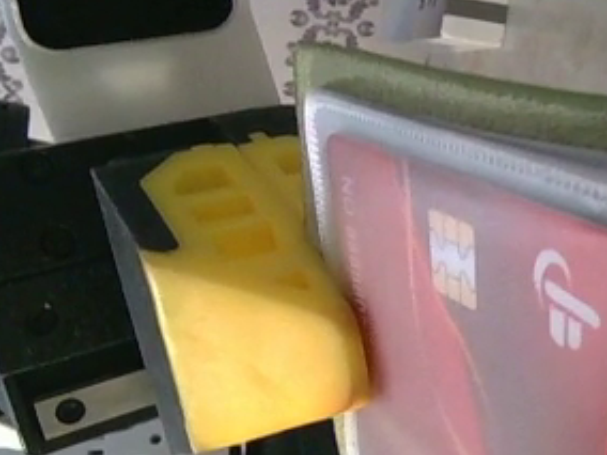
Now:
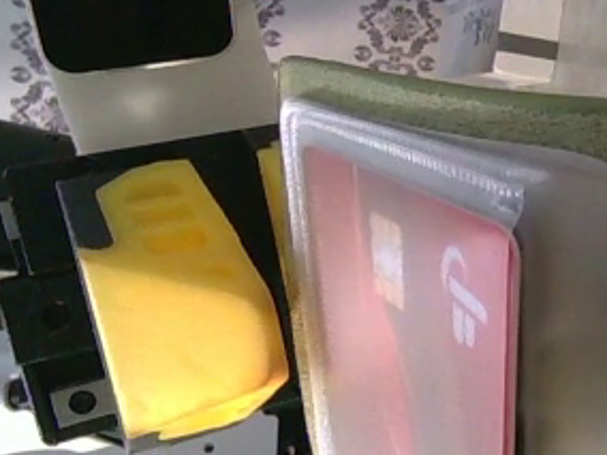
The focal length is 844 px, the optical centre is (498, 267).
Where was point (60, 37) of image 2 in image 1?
moved
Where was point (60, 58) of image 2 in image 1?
moved
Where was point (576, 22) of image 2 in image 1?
out of view
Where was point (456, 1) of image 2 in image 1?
out of view
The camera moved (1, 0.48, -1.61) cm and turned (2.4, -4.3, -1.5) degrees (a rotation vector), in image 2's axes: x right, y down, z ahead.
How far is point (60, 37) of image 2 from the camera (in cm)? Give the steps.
Same point in image 1: it moved, so can't triangulate
Estimated depth: about 17.9 cm
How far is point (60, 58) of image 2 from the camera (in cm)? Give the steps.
Same point in image 1: it moved, so can't triangulate
Estimated depth: about 18.1 cm
